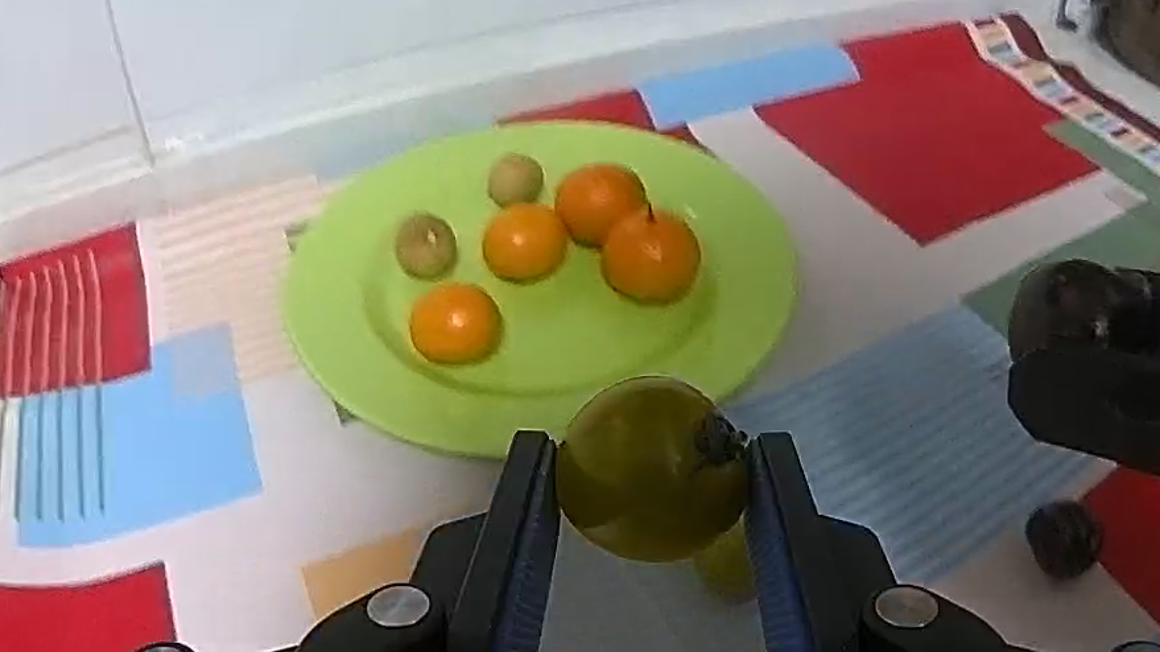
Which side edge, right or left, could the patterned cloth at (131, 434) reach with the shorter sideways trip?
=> left
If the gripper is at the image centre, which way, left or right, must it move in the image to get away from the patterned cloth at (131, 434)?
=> right
